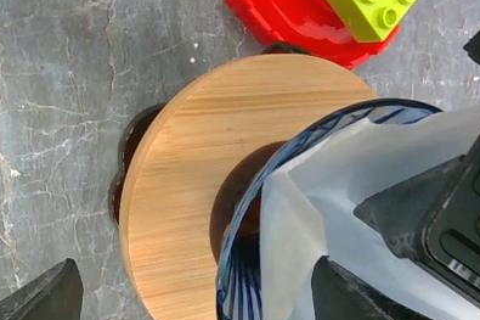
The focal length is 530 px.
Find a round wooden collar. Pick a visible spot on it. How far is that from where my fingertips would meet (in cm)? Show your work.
Where the fingertips would meet: pixel (196, 271), depth ≈ 15.0 cm
Round wooden collar: pixel (248, 106), depth ≈ 18.0 cm
Forward = object depth - fingertip depth = 18.0 - 15.0 = 3.0 cm
Right of the fingertips ≈ 1.8 cm
Down from the fingertips ≈ -5.3 cm
Distance = √(forward² + right² + down²) = √(3.0² + 1.8² + (-5.3)²) = 6.4 cm
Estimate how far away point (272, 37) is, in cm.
25.4
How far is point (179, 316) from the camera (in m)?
0.190
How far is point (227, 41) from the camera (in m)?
0.271
